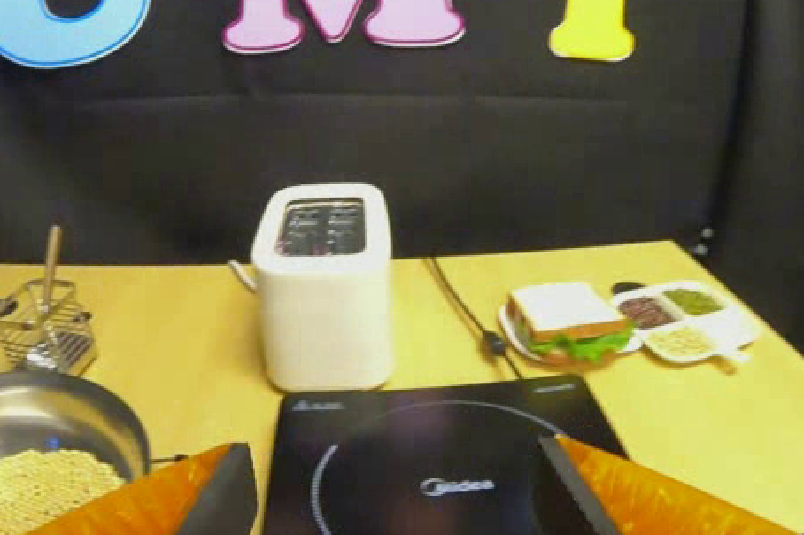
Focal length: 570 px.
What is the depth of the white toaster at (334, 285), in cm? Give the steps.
Actual size ≈ 12.1 cm
Edges: (255, 290), (391, 283)
Apparent size = √((391 - 255)² + (290 - 283)²) = 136 px
Depth = focal length · actual size / apparent size = 570 · 12.1 / 136 = 50.7 cm
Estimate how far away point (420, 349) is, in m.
0.609
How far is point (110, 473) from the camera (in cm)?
37.3
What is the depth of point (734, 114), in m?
0.975
